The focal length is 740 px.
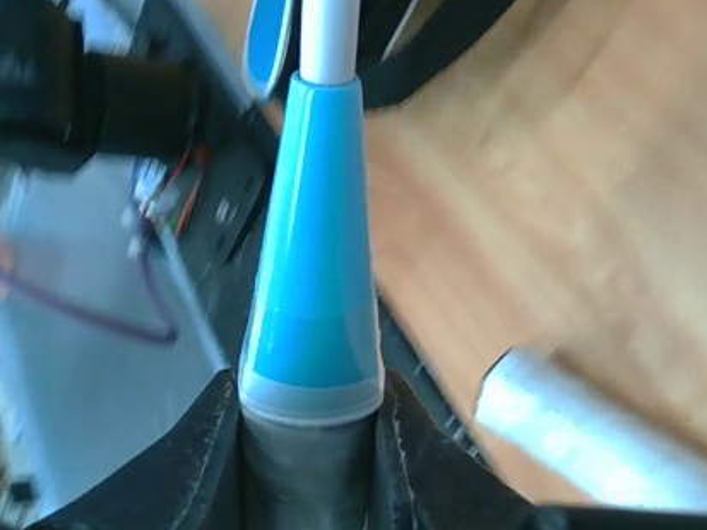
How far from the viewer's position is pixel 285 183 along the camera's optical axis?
98mm

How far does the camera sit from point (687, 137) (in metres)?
0.216

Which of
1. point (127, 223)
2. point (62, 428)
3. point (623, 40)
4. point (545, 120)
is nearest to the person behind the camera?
point (623, 40)

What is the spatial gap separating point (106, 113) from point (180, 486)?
0.333 metres

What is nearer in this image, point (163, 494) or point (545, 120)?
point (163, 494)

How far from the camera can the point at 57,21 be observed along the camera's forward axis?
35.1cm

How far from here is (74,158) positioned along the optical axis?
0.368 meters

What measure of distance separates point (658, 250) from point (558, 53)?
0.244ft

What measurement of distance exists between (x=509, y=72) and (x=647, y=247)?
8.2cm

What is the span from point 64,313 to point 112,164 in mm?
169

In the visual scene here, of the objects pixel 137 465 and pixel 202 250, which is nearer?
pixel 137 465

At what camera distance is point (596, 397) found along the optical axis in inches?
8.80

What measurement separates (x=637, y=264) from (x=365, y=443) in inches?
5.73

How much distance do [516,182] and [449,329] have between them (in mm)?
62

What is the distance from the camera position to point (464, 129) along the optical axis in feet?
0.923

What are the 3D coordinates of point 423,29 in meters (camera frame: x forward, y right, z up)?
(0.263, 0.024, 0.082)

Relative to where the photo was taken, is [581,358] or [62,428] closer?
[581,358]

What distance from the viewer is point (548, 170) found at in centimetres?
25.2

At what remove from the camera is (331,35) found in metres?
0.089

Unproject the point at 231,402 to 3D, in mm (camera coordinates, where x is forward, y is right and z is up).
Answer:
(118, -20, -23)

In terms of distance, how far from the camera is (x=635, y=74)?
228mm

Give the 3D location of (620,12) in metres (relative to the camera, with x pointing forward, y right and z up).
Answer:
(0.233, 0.081, 0.077)

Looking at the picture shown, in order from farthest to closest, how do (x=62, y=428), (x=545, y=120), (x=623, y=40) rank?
1. (x=62, y=428)
2. (x=545, y=120)
3. (x=623, y=40)
